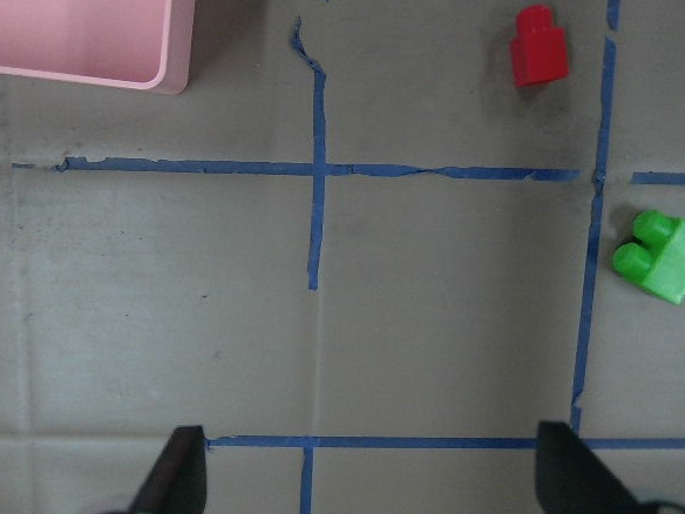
### A scan reads the image's pixels row by row starting from the top. Which does it reach first, the green two-stud block located at (662,263) or the red block located at (540,48)?
The red block.

### If the photo is flipped horizontally, on which side of the green two-stud block located at (662,263) would the red block located at (540,48) appear: left or right?
Right.

### To keep the green two-stud block located at (662,263) from colliding with the red block located at (540,48), which sideways direction in the image should it not be moved, left or right?
Left.

### With image rows numbered from the top starting at zero, is the row number of the red block located at (540,48) larger than that of the green two-stud block located at (662,263)?
No.

